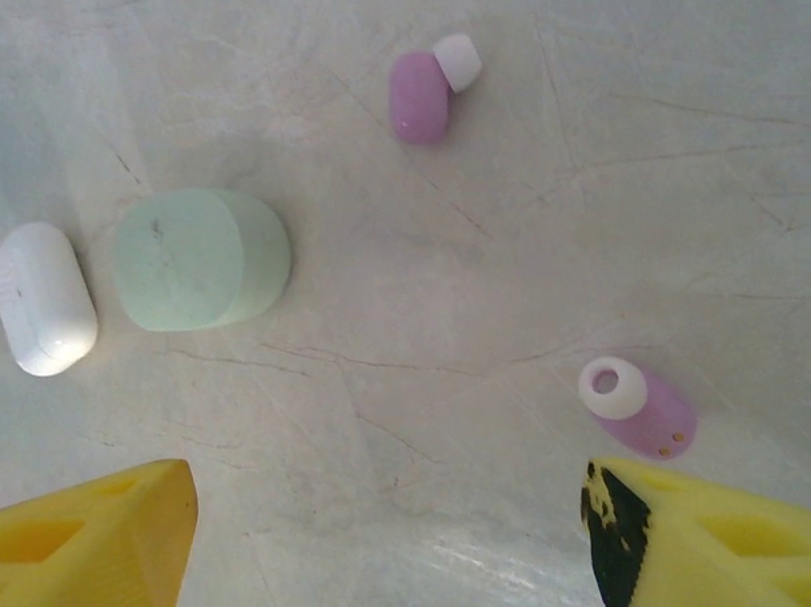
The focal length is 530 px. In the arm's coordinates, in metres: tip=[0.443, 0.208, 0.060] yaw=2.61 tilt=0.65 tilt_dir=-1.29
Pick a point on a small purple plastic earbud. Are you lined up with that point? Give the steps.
Small purple plastic earbud: pixel (634, 405)
Going straight down, the gripper lands at: (474, 421)
Offset right in the picture ≈ 0.037 m
Offset up in the picture ≈ 0.008 m
Picture right, in the arm's axes = (cos(yaw), sin(yaw)) = (cos(2.61), sin(2.61)) = (-0.862, 0.507)
Picture up, in the arm's axes = (-sin(yaw), cos(yaw)) = (-0.507, -0.862)
Move = offset right · picture right + offset up · picture up = 0.037 · (-0.862, 0.507) + 0.008 · (-0.507, -0.862) = (-0.036, 0.012) m
Goal = tip + move = (0.443, 0.208) + (-0.036, 0.012) = (0.407, 0.220) m
Length of the move = √((-0.036)² + 0.012²) = 0.038 m
Lined up (within 0.02 m)? 0.038 ≥ 0.02, so no
